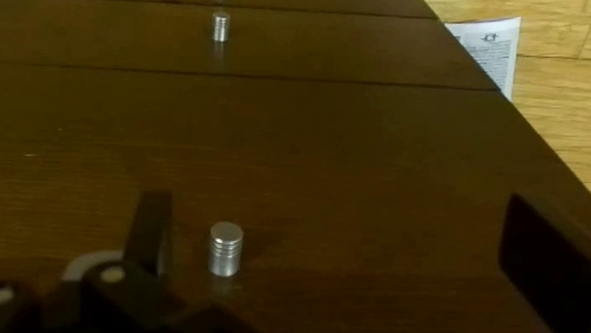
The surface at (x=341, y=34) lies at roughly 44.9 cm from the camera.
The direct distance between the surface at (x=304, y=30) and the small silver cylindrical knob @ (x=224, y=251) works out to 26.2 cm.
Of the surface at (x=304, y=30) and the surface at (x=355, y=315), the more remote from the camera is the surface at (x=304, y=30).
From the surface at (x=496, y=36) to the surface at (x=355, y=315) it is 65.8 cm.
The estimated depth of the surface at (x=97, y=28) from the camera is 40.6 cm.
